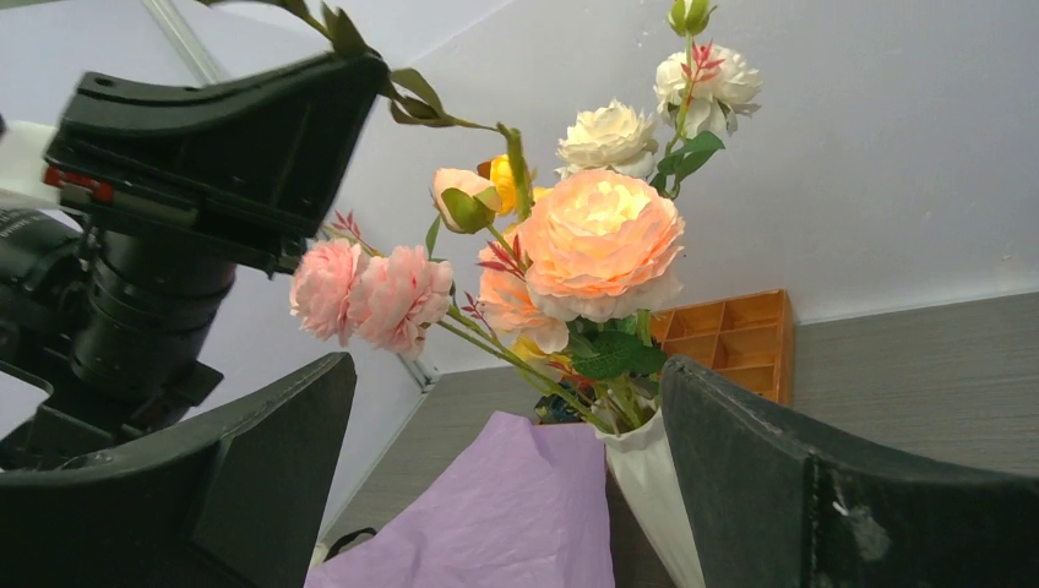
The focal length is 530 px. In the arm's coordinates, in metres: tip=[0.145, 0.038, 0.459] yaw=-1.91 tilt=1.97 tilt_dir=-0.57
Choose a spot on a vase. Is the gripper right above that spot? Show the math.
Vase: pixel (640, 462)
Spot straight below the gripper: below the image
Gap right in the image ≈ -0.007 m
Gap up in the image ≈ 0.206 m
Image right, in the arm's axes = (cos(yaw), sin(yaw)) = (cos(-1.91), sin(-1.91)) = (-0.333, -0.943)
Image up, in the arm's axes = (-sin(yaw), cos(yaw)) = (0.943, -0.333)
Move = gap right × image right + gap up × image up = -0.007 × (-0.333, -0.943) + 0.206 × (0.943, -0.333) = (0.197, -0.062) m
New position = tip + move = (0.145, 0.038) + (0.197, -0.062) = (0.342, -0.024) m
Length of the move = √(0.197² + (-0.062)²) = 0.207 m
Lined up (within 0.02 m)? 0.207 ≥ 0.02, so no
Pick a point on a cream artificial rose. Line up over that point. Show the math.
Cream artificial rose: pixel (608, 143)
Spot straight below the gripper: below the image
Gap right in the image ≈ 0.071 m
Gap up in the image ≈ 0.216 m
Image right, in the arm's axes = (cos(yaw), sin(yaw)) = (cos(-1.91), sin(-1.91)) = (-0.333, -0.943)
Image up, in the arm's axes = (-sin(yaw), cos(yaw)) = (0.943, -0.333)
Move = gap right × image right + gap up × image up = 0.071 × (-0.333, -0.943) + 0.216 × (0.943, -0.333) = (0.180, -0.139) m
New position = tip + move = (0.145, 0.038) + (0.180, -0.139) = (0.325, -0.101) m
Length of the move = √(0.180² + (-0.139)²) = 0.227 m
Lined up already (within 0.02 m)? 0.227 ≥ 0.02, so no
